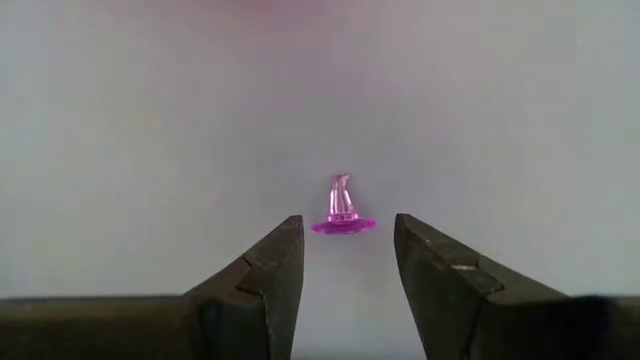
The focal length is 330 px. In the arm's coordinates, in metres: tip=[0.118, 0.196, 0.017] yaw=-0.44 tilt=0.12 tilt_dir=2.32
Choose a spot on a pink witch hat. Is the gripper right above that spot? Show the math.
Pink witch hat: pixel (341, 208)
Spot straight below the gripper: (350, 213)
Error right in the image ≈ -0.004 m
Error up in the image ≈ 0.001 m
Image right, in the arm's axes = (cos(yaw), sin(yaw)) = (cos(-0.44), sin(-0.44)) = (0.905, -0.426)
Image up, in the arm's axes = (-sin(yaw), cos(yaw)) = (0.426, 0.905)
Move = error right × image right + error up × image up = -0.004 × (0.905, -0.426) + 0.001 × (0.426, 0.905) = (-0.003, 0.003) m
Target = tip + move = (0.118, 0.196) + (-0.003, 0.003) = (0.115, 0.199) m
Distance to move = √((-0.003)² + 0.003²) = 0.004 m
Lined up (within 0.02 m)? 0.004 < 0.02, so yes
